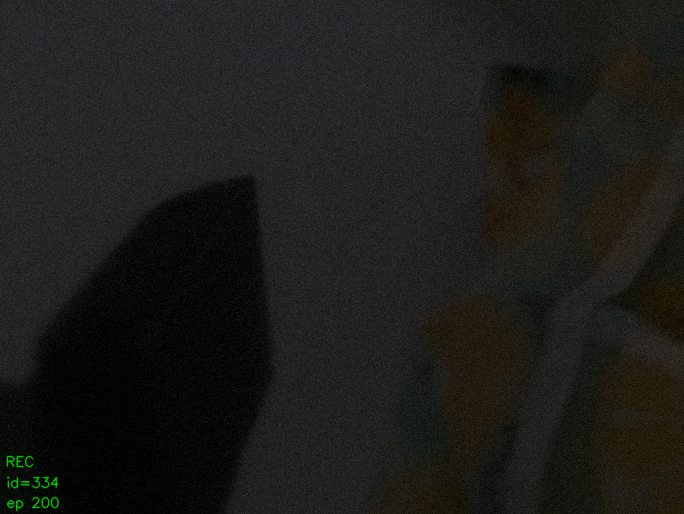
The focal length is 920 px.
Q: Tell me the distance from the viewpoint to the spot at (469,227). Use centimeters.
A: 27.3 cm
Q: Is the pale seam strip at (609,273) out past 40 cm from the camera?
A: no
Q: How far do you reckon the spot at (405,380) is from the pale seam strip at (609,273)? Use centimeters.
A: 7.8 cm
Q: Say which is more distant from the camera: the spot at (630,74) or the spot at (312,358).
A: the spot at (312,358)
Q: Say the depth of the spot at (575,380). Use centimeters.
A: 16.8 cm
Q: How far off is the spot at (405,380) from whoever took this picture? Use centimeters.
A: 24.5 cm
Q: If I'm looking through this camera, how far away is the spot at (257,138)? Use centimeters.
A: 29.6 cm
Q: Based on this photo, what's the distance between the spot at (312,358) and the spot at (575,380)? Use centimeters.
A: 9.7 cm
